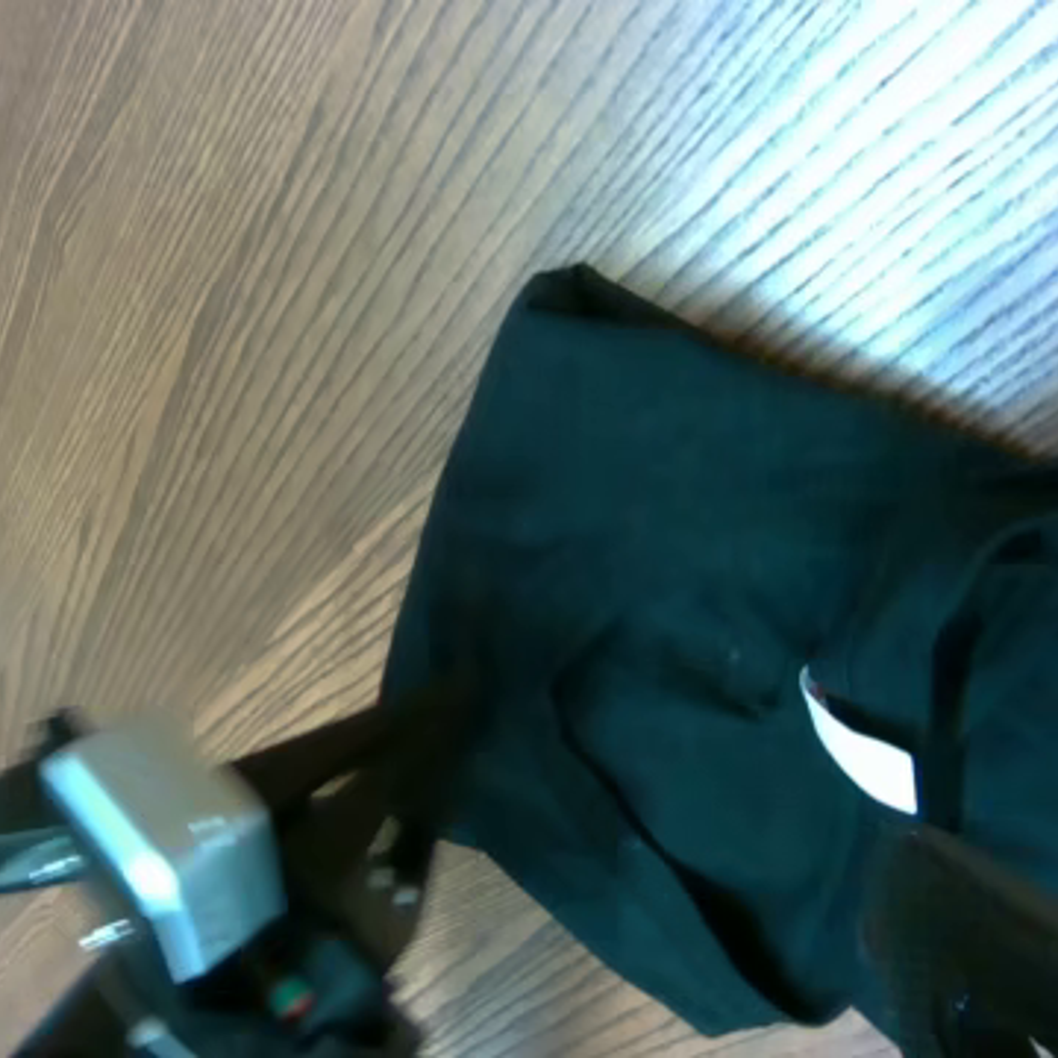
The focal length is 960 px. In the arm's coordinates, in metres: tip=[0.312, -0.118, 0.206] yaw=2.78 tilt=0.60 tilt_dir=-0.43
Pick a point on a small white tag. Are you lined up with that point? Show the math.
Small white tag: pixel (871, 759)
Where the gripper would land if lowered straight down: (851, 434)
Error right in the image ~ 0.023 m
Error up in the image ~ -0.069 m
Image right, in the arm's axes = (cos(yaw), sin(yaw)) = (cos(2.78), sin(2.78)) = (-0.935, 0.354)
Image up, in the arm's axes = (-sin(yaw), cos(yaw)) = (-0.354, -0.935)
Move = error right * image right + error up * image up = 0.023 * (-0.935, 0.354) + (-0.069) * (-0.354, -0.935) = (0.003, 0.073) m
New position = tip + move = (0.312, -0.118) + (0.003, 0.073) = (0.315, -0.045) m
Length of the move = sqrt(0.003**2 + 0.073**2) = 0.073 m
Lined up (within 0.02 m)? 0.073 >= 0.02, so no
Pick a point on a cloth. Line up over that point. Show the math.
Cloth: pixel (712, 527)
Where the gripper would land if lowered straight down: (851, 434)
Error right in the image ~ -0.028 m
Error up in the image ~ -0.028 m
Image right, in the arm's axes = (cos(yaw), sin(yaw)) = (cos(2.78), sin(2.78)) = (-0.935, 0.354)
Image up, in the arm's axes = (-sin(yaw), cos(yaw)) = (-0.354, -0.935)
Move = error right * image right + error up * image up = -0.028 * (-0.935, 0.354) + (-0.028) * (-0.354, -0.935) = (0.036, 0.016) m
New position = tip + move = (0.312, -0.118) + (0.036, 0.016) = (0.348, -0.102) m
Length of the move = sqrt(0.036**2 + 0.016**2) = 0.039 m
Already lined up (within 0.02 m)? 0.039 >= 0.02, so no
